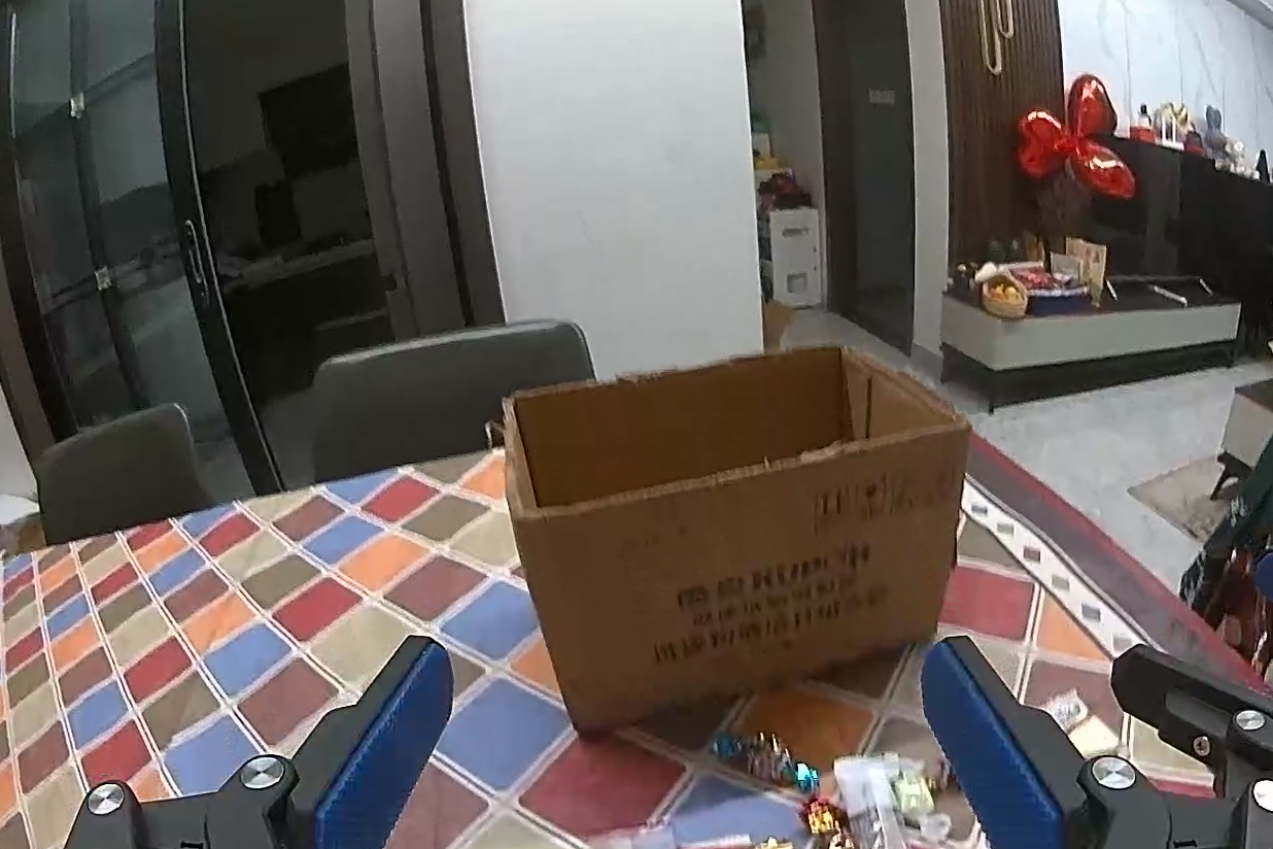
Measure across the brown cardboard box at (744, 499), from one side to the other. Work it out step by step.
Physical span ≈ 20.3 cm
Edge pixels: (718, 364), (781, 682)
Span in pixels = √((781 - 718)² + (682 - 364)²) = 324 px
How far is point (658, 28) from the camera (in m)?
1.11
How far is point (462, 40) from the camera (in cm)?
102.2
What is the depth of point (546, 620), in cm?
28.6
